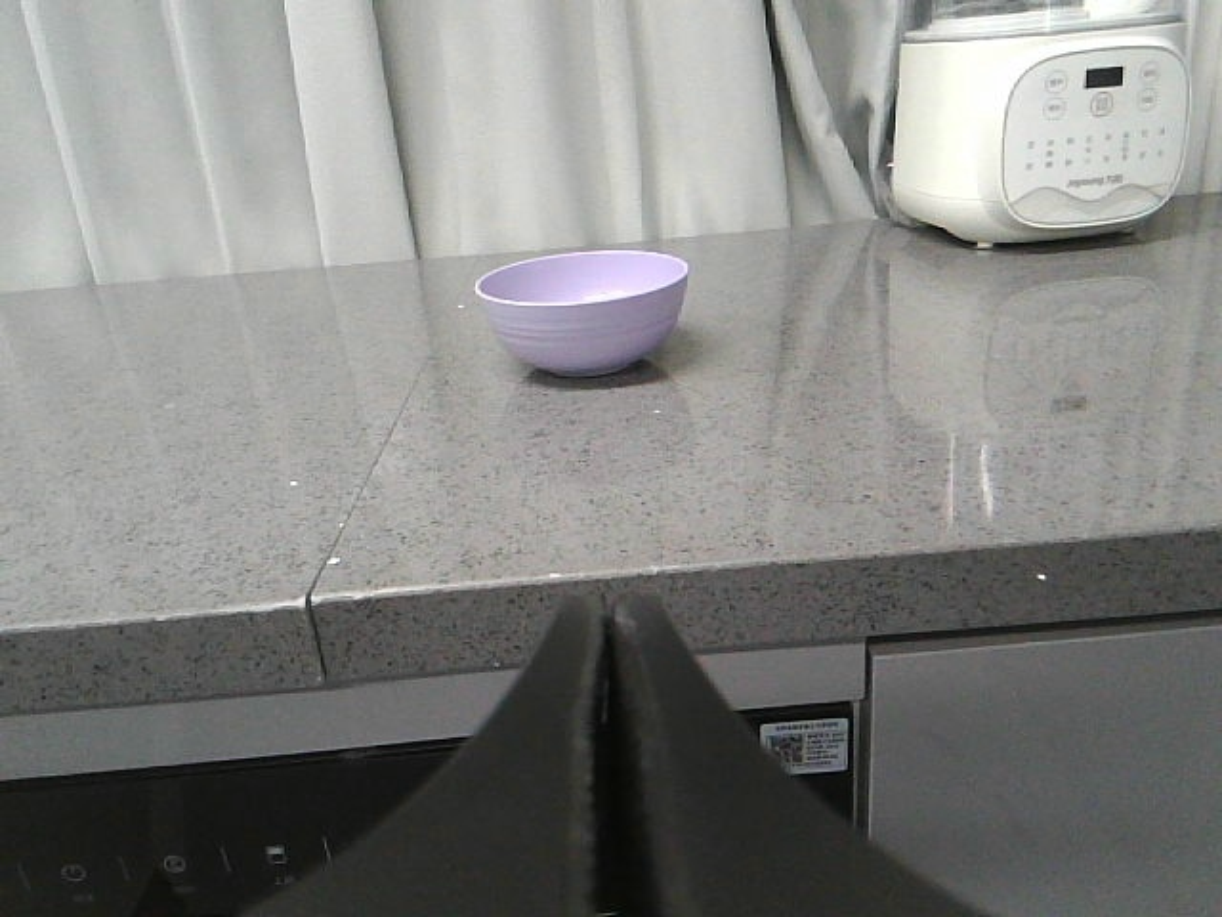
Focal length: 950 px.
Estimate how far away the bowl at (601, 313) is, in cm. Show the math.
True size ≈ 11.3 cm
Edges: (487, 313), (678, 313)
Apparent size = 678 − 487 = 191 px
Distance from the camera = focal length × true size ÷ apparent size = 950 × 11.3 ÷ 191 = 56.2 cm
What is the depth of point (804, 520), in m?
0.40
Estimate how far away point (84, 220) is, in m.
0.94
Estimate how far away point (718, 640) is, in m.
0.39
